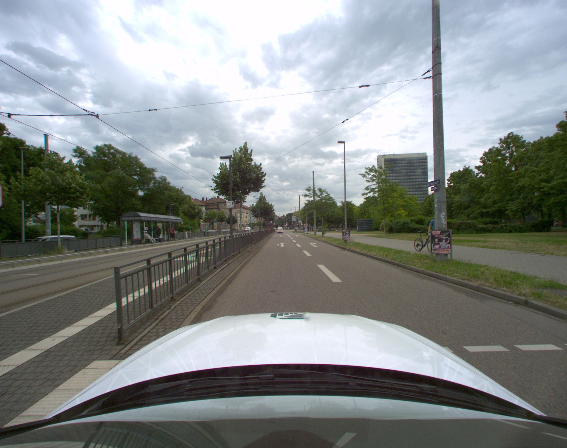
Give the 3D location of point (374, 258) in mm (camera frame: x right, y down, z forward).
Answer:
(4455, 1644, 10810)

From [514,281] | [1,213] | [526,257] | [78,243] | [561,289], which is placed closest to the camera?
[561,289]

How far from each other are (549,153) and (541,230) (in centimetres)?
788

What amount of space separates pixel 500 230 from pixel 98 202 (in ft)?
159

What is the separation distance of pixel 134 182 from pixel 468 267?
38.4 m

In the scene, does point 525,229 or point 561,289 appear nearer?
point 561,289

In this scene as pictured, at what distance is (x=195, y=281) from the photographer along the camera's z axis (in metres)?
5.56

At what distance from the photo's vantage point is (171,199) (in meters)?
39.4

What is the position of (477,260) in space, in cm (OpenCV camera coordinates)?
(719, 132, 819)

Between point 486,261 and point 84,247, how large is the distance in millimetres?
22840

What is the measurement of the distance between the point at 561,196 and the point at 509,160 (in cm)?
1365

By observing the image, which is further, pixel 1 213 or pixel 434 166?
pixel 1 213

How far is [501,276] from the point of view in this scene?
18.3 feet

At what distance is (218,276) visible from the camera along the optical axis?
631 centimetres

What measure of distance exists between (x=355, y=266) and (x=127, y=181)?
33094 millimetres

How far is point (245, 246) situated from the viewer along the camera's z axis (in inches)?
518

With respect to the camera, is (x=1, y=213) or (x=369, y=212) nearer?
(x=1, y=213)

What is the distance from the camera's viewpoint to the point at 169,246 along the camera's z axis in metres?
20.8

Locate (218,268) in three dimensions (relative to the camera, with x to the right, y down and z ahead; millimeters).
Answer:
(-2071, 1412, 7219)

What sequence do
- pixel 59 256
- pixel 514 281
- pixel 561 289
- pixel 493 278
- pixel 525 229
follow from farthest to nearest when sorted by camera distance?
1. pixel 525 229
2. pixel 59 256
3. pixel 493 278
4. pixel 514 281
5. pixel 561 289

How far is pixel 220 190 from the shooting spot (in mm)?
13050

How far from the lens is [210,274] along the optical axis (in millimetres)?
6434

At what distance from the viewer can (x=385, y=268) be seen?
318 inches
